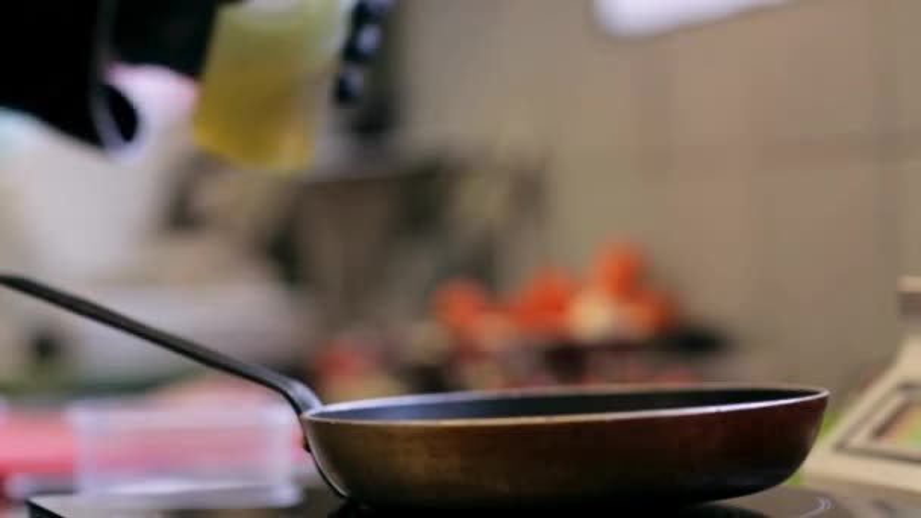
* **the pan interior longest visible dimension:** 0.23 m
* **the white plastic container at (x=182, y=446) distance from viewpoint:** 1.49 m
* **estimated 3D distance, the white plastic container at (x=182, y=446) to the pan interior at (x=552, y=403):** 0.47 m
